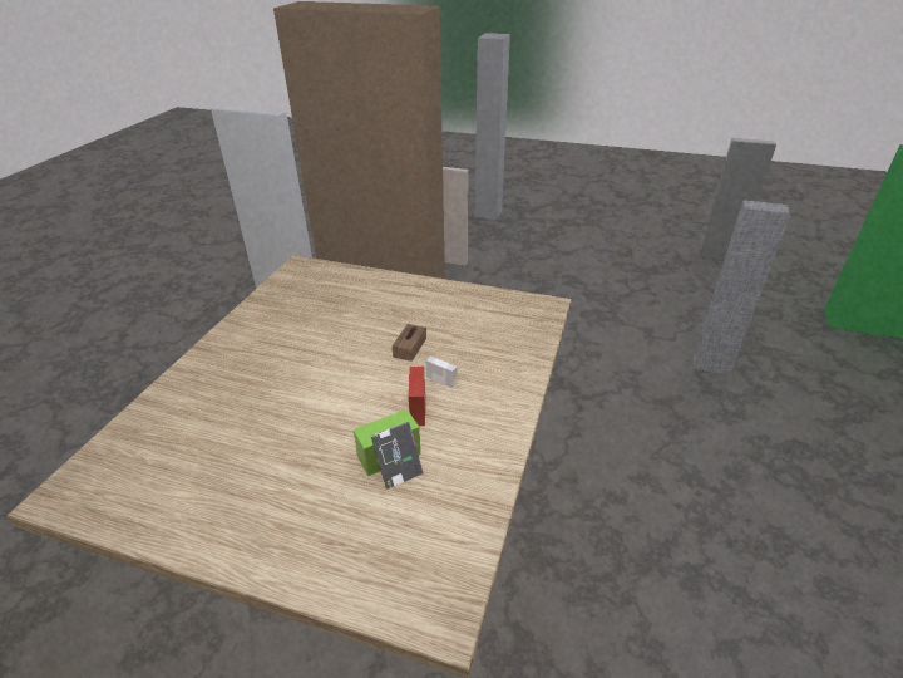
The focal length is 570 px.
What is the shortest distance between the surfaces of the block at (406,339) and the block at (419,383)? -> Around 11.0 cm.
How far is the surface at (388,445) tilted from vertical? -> Around 29 degrees.
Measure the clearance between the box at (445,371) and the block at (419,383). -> Around 4.6 cm.
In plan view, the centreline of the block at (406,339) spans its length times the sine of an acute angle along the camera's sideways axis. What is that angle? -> Around 20 degrees.
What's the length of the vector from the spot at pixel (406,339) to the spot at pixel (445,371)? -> Around 14.7 cm.
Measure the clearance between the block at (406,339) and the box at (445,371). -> Around 5.9 cm.
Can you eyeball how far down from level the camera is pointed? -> Around 37 degrees.
